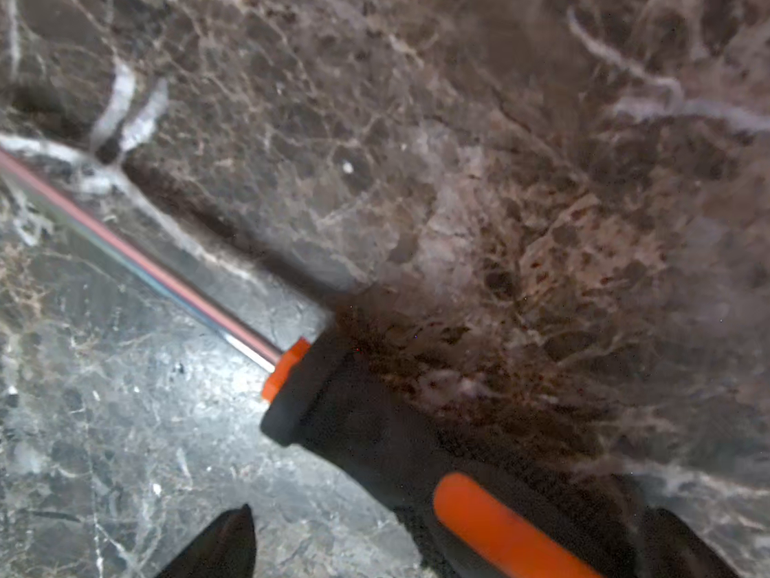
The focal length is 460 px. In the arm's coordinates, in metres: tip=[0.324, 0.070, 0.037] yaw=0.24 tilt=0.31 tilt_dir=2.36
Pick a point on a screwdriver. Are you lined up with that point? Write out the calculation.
Screwdriver: at (512, 535)
Going straight down, the gripper lands at: (436, 530)
Gap right in the image ~ 0.016 m
Gap up in the image ~ 0.000 m
Image right, in the arm's axes = (cos(yaw), sin(yaw)) = (cos(0.24), sin(0.24)) = (0.971, 0.238)
Image up, in the arm's axes = (-sin(yaw), cos(yaw)) = (-0.238, 0.971)
Move = gap right * image right + gap up * image up = 0.016 * (0.971, 0.238) + 0.000 * (-0.238, 0.971) = (0.016, 0.004) m
New position = tip + move = (0.324, 0.070) + (0.016, 0.004) = (0.340, 0.074) m
Length of the move = sqrt(0.016**2 + 0.004**2) = 0.016 m
Lined up (within 0.02 m)? 0.016 < 0.02, so yes
